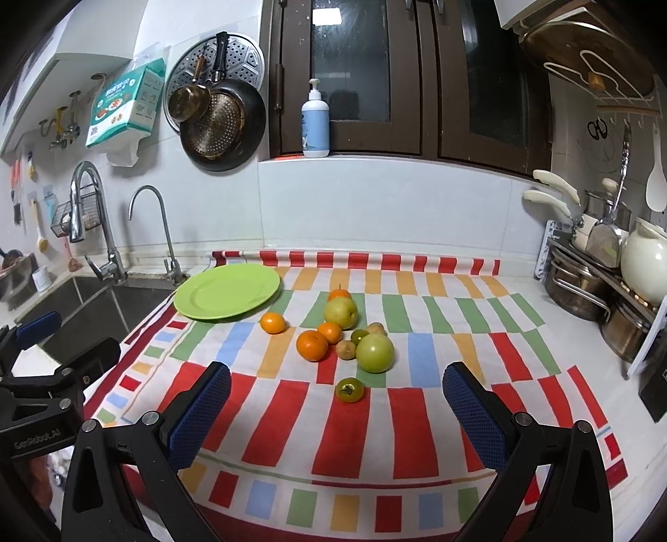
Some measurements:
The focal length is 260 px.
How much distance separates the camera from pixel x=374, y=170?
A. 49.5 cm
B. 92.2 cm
A.
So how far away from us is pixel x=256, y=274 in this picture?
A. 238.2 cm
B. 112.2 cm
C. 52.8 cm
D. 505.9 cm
C.
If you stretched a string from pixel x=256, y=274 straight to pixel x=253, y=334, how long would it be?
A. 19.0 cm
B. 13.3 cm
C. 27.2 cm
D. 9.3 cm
A.
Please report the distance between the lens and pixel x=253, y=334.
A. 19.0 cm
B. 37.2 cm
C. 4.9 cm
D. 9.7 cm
B.
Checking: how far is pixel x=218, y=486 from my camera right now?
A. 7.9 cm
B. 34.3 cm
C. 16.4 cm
C.
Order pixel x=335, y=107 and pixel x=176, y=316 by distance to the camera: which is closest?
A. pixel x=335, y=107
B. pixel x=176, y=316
B.
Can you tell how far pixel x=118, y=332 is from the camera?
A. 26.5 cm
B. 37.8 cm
B.
